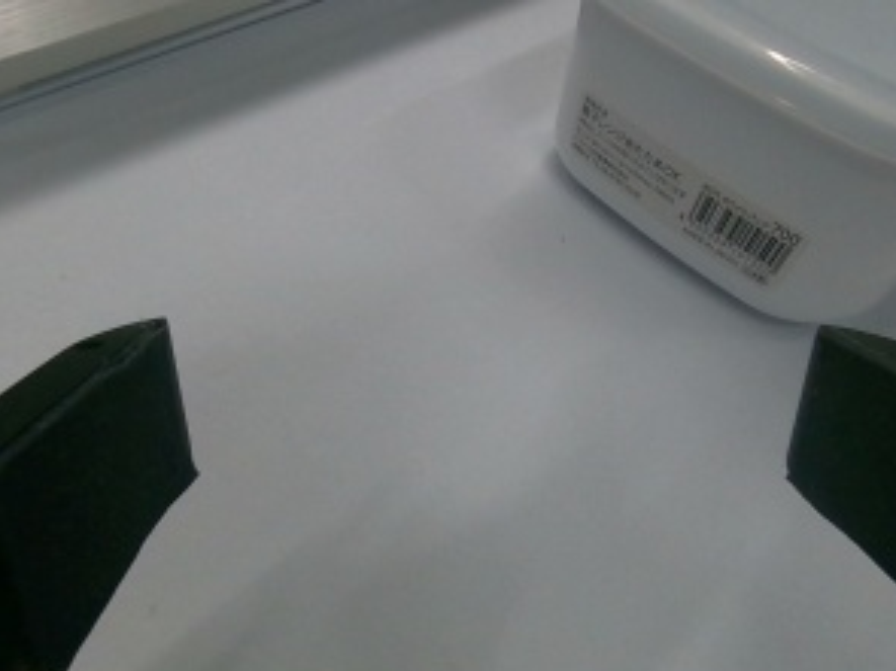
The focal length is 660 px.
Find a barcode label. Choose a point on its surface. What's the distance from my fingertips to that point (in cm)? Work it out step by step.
Where the fingertips would meet: at (502, 376), depth ≈ 11.2 cm
Barcode label: at (697, 204), depth ≈ 16.9 cm
Forward = object depth - fingertip depth = 16.9 - 11.2 = 5.7 cm
Right of the fingertips ≈ 5.5 cm
Down from the fingertips ≈ -4.3 cm
Total distance = √(forward² + right² + down²) = √(5.7² + 5.5² + (-4.3)²) = 9.0 cm
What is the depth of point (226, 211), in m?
0.186
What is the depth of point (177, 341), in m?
0.159
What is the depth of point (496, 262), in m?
0.183
